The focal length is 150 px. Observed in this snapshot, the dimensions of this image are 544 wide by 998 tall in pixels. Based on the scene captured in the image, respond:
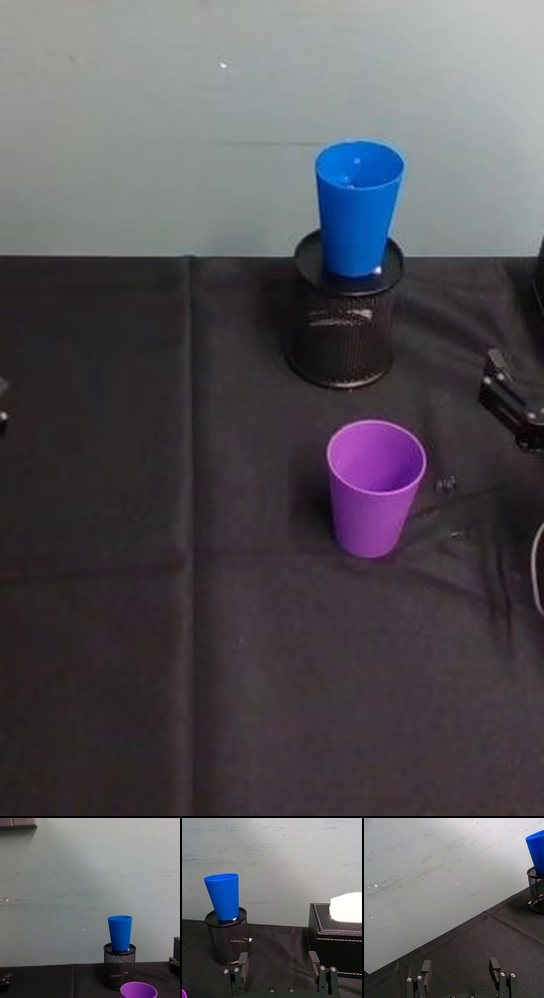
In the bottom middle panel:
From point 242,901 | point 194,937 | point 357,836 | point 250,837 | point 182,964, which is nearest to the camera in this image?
point 182,964

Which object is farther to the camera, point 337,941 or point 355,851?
point 355,851

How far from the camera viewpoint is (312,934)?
29.9cm

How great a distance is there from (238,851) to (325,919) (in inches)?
19.76

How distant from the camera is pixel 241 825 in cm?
58.5

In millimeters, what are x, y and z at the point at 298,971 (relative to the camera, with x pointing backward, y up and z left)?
(-287, -123, -52)

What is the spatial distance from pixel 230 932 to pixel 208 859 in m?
0.528

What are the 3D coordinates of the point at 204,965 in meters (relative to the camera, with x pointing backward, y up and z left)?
(-0.305, -0.121, 0.141)

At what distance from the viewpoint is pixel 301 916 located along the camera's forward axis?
2.333ft

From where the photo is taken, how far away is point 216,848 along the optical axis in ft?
2.110

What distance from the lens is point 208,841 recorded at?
0.637 m

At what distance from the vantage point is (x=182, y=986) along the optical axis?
259 millimetres

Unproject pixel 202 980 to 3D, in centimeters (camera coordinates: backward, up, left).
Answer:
(-27.1, -13.6, 13.1)

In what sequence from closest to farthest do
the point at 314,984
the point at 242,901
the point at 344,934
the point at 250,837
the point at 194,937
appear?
1. the point at 344,934
2. the point at 314,984
3. the point at 194,937
4. the point at 250,837
5. the point at 242,901

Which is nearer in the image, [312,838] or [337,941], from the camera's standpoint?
[337,941]

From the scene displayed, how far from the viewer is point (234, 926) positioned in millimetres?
273

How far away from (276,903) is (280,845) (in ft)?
0.832

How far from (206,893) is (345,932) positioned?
27.55 inches

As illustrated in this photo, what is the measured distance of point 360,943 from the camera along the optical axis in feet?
0.785

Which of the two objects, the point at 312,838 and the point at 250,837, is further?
the point at 250,837

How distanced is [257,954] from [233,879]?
17.6cm

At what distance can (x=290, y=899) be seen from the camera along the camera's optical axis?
68.4 centimetres

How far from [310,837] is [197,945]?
530 mm
